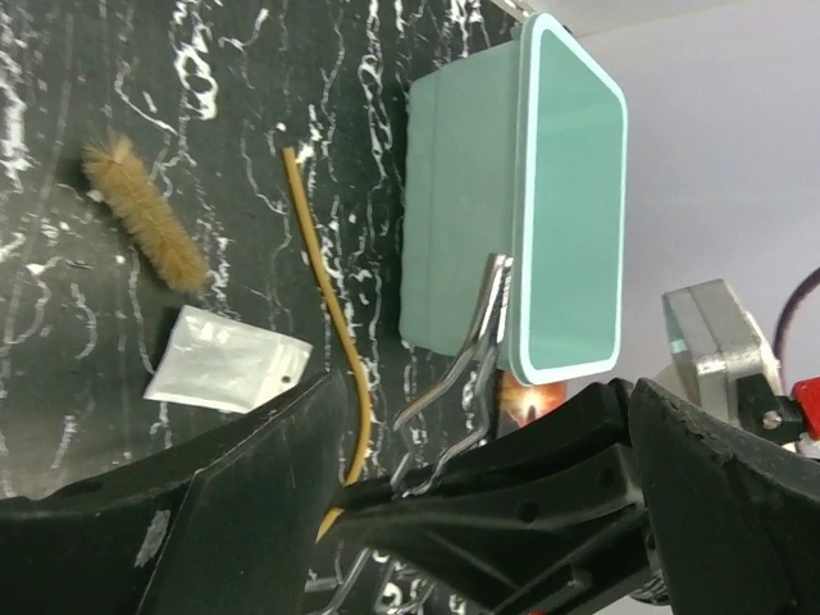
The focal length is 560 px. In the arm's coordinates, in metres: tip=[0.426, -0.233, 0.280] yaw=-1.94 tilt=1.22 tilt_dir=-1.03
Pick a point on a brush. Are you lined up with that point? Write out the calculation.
Brush: pixel (114, 167)
Spot straight below the gripper: (49, 336)
Error right in the picture ≈ 0.020 m
Error up in the picture ≈ 0.088 m
Picture right, in the arm's axes = (cos(yaw), sin(yaw)) = (cos(-1.94), sin(-1.94)) = (-0.361, -0.933)
Picture up, in the arm's axes = (-sin(yaw), cos(yaw)) = (0.933, -0.361)
Move = error right * picture right + error up * picture up = 0.020 * (-0.361, -0.933) + 0.088 * (0.933, -0.361) = (0.075, -0.050) m
Goal = tip + move = (0.426, -0.233) + (0.075, -0.050) = (0.501, -0.283) m
Distance to move = sqrt(0.075^2 + (-0.050)^2) = 0.090 m
Lined up (within 0.02 m)? 0.090 >= 0.02, so no
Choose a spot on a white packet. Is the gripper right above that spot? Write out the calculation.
White packet: pixel (231, 364)
Spot straight below the gripper: (49, 336)
Error right in the picture ≈ 0.096 m
Error up in the picture ≈ -0.024 m
Picture right, in the arm's axes = (cos(yaw), sin(yaw)) = (cos(-1.94), sin(-1.94)) = (-0.361, -0.933)
Picture up, in the arm's axes = (-sin(yaw), cos(yaw)) = (0.933, -0.361)
Move = error right * picture right + error up * picture up = 0.096 * (-0.361, -0.933) + (-0.024) * (0.933, -0.361) = (-0.057, -0.081) m
Goal = tip + move = (0.426, -0.233) + (-0.057, -0.081) = (0.369, -0.314) m
Distance to move = sqrt((-0.057)^2 + (-0.081)^2) = 0.099 m
Lined up (within 0.02 m)? 0.099 >= 0.02, so no
